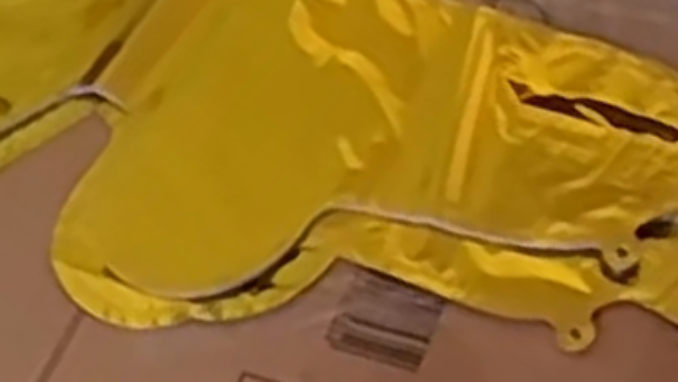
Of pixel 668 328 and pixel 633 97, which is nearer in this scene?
pixel 668 328

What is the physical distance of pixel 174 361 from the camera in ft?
1.819

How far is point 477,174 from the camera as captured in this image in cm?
59.6

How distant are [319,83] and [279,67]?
0.021 m

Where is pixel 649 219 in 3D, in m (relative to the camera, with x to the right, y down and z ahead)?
(0.128, 0.012, 0.565)

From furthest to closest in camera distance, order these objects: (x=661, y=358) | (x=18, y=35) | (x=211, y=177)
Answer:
(x=18, y=35) > (x=211, y=177) > (x=661, y=358)

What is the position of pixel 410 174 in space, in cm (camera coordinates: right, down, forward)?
(3.1, -0.7, 59.7)

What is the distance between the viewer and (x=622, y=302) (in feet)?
1.814

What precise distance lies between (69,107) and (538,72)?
214mm

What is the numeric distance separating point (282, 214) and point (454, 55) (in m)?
0.114

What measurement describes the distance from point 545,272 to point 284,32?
176 mm

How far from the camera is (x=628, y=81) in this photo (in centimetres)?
62.5

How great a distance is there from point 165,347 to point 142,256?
0.046 metres

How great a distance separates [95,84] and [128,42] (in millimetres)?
27

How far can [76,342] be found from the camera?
565 mm

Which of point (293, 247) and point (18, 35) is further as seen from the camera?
point (18, 35)

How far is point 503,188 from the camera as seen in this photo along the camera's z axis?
589 millimetres

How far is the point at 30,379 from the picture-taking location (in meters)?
0.556

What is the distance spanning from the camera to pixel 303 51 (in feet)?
2.103

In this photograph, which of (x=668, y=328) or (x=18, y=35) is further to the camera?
(x=18, y=35)

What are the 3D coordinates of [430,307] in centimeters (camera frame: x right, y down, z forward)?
(3.7, 4.7, 56.0)

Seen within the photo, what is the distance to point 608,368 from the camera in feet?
1.774

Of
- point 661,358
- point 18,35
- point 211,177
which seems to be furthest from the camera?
point 18,35
